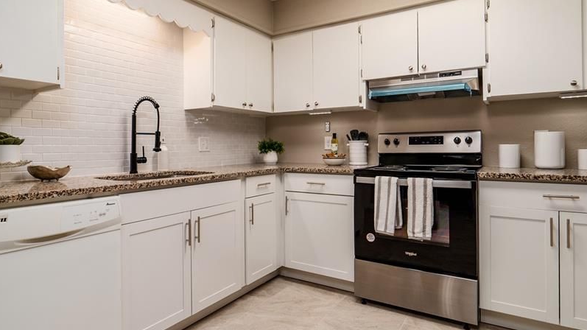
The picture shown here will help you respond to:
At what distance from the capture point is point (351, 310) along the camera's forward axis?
2.53m

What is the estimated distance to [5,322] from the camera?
1.33 meters

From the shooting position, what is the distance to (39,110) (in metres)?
1.94

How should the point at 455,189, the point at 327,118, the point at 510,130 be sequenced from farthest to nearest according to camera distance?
1. the point at 327,118
2. the point at 510,130
3. the point at 455,189

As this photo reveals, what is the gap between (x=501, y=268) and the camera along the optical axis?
2.25 meters

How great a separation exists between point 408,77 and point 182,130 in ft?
6.05

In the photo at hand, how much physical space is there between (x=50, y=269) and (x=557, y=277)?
2.58 metres

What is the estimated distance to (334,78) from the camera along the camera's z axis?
3109mm

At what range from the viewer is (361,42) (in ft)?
9.76

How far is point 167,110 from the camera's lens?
275cm

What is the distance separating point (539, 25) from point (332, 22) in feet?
4.91

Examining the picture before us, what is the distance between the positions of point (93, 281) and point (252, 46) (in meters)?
2.33

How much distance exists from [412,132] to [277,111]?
1.23 meters

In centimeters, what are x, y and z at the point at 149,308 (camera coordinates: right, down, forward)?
(-77, 77, 193)

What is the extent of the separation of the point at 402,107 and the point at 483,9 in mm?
918

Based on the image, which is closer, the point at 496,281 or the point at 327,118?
the point at 496,281

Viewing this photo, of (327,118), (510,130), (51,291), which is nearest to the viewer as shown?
(51,291)

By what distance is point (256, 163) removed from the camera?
368 cm

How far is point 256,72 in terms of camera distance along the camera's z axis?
325 centimetres

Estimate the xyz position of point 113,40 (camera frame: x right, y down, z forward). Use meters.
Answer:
(-1.20, -0.83, 2.33)

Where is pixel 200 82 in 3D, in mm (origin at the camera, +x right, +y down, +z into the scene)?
(-740, -654, 2815)

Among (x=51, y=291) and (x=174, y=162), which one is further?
(x=174, y=162)

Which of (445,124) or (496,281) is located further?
(445,124)
